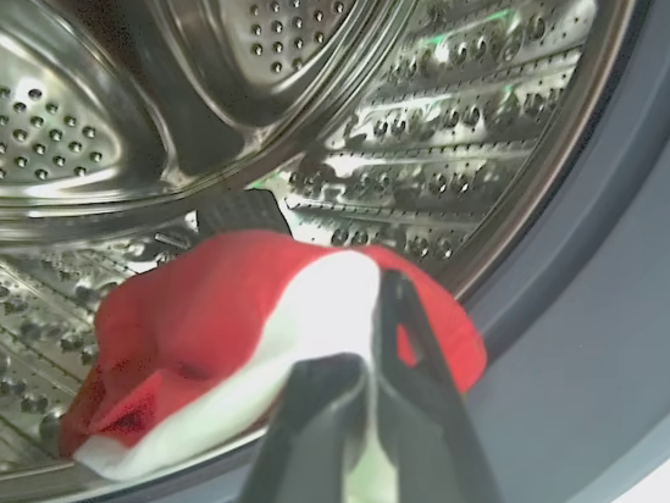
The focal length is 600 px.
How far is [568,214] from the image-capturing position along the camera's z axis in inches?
8.50

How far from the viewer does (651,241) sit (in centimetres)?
18.3

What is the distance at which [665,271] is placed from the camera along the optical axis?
17.8 cm

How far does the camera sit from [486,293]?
23.8 cm

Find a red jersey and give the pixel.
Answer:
[182, 343]

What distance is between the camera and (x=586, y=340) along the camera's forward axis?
197 millimetres

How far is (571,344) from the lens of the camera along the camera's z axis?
20.2cm
